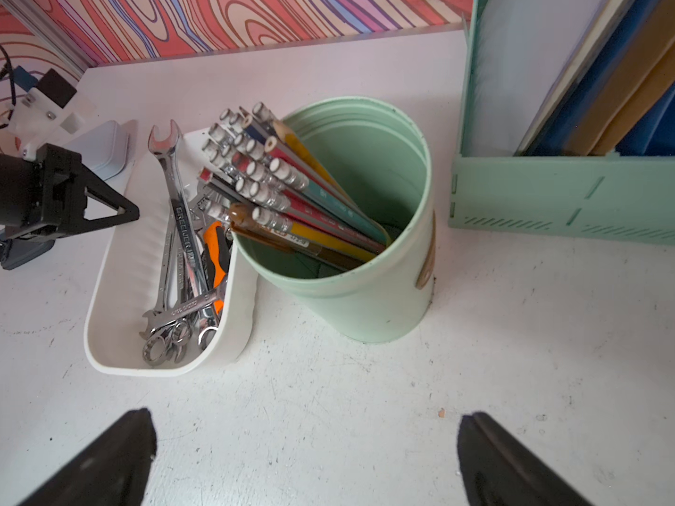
From the camera's point of view, is the point at 340,495 more than 0.2 m away? Reply YES or NO.
Answer: YES.
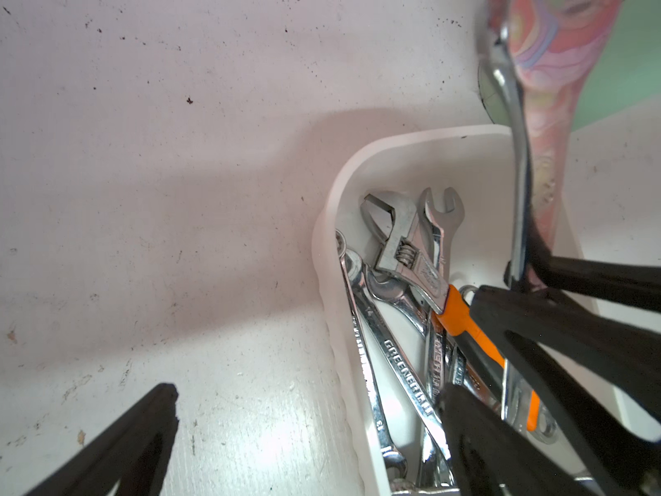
From the camera's point of view, is the point at 25,180 more than 0.3 m away? Reply YES or NO.
Answer: NO.
